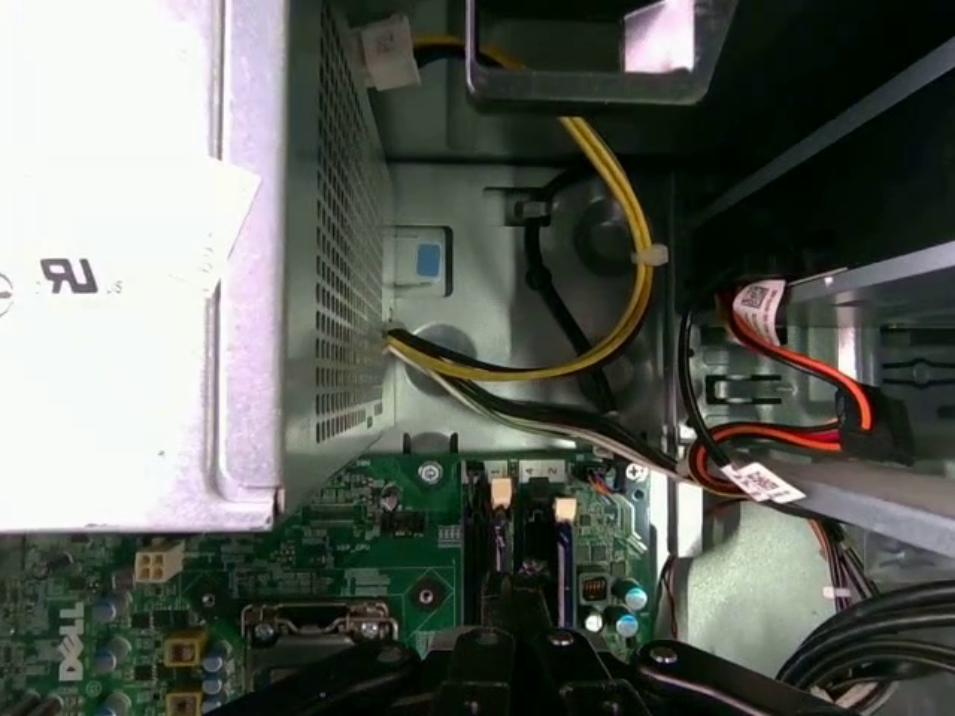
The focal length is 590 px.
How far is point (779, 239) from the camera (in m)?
0.16
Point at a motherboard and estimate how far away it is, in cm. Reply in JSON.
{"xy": [124, 625], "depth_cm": 20.2}
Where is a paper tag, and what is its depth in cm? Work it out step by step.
Position in the image: (757, 302)
Edges: (732, 308), (777, 312)
Size in pixels = √((777 - 732)² + (312 - 308)²) = 45 px
Real size ≈ 1.2 cm
Distance = focal length · real size / size in pixels = 590 · 1.2 / 45 = 15.7 cm
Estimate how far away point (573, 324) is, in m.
0.22
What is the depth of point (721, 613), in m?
0.23
